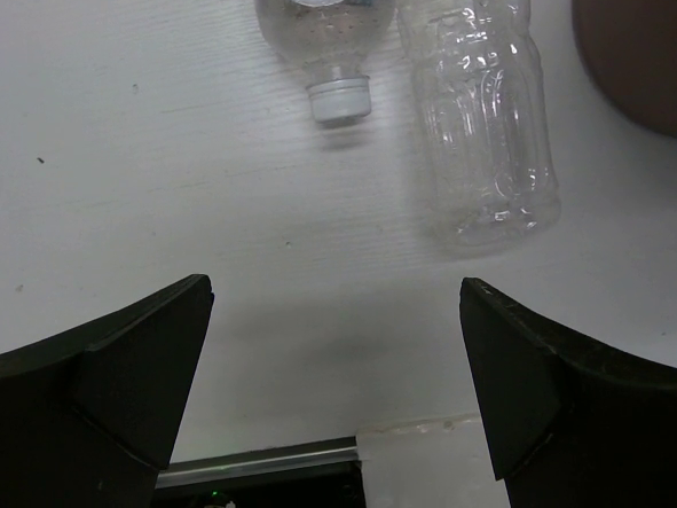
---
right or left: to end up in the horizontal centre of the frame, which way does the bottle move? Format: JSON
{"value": "left"}
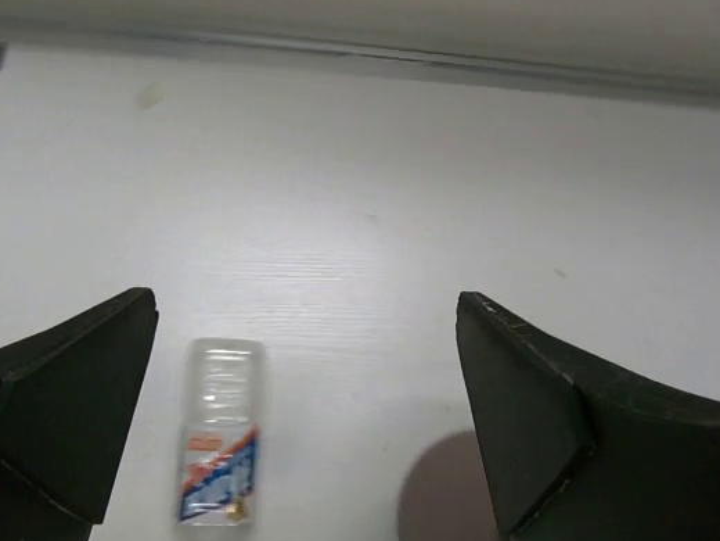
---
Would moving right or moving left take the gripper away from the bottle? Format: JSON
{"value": "right"}
